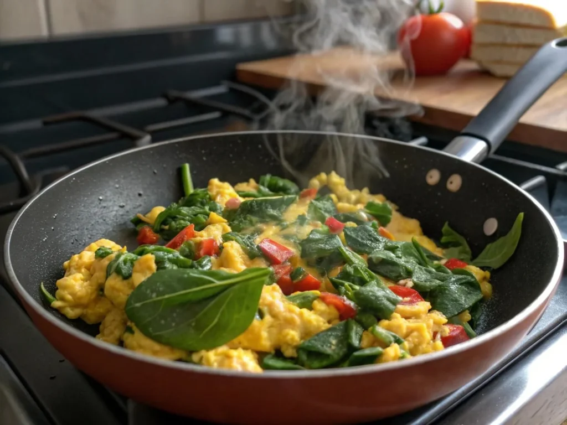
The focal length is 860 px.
Give the depth of the scrambled egg relative to the camera. Use cm.
=> 40.7
Does the camera see the diced red pepper at (275, 251) at a greater distance than the red tomato at (433, 42)?
=> No
I'd like the distance from the camera to the red bell pepper piece at (339, 305). Use cm.
=> 41.7
How much farther from the camera is the point at (444, 122) than the point at (330, 316) in cm?
=> 23.7
